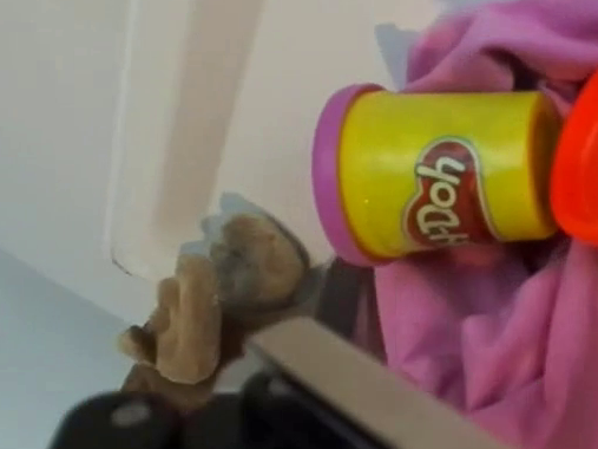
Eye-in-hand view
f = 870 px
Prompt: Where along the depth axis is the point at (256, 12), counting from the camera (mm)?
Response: About 277 mm from the camera.

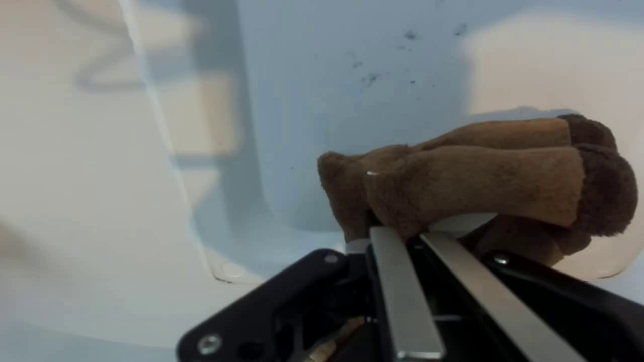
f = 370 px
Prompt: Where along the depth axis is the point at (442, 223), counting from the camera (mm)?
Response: About 140 mm from the camera.

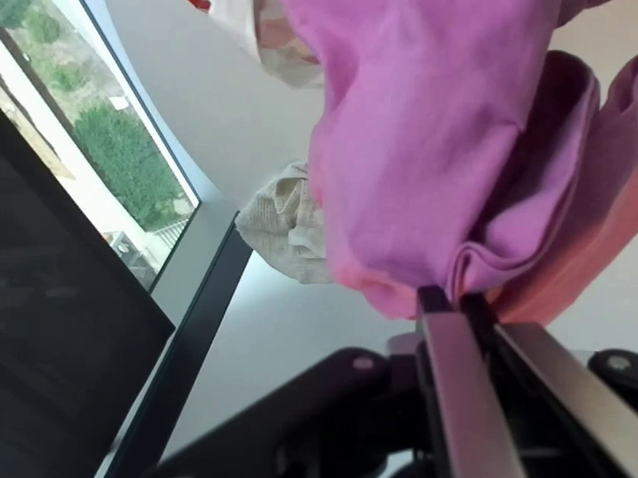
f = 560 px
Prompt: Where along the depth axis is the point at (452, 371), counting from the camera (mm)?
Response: About 106 mm from the camera.

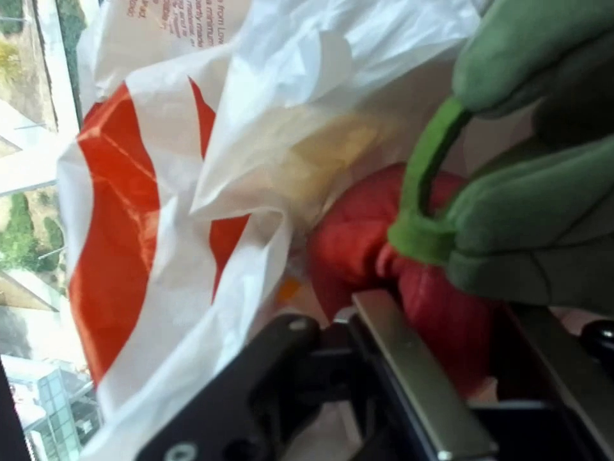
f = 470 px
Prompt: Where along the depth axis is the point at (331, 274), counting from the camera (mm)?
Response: About 137 mm from the camera.

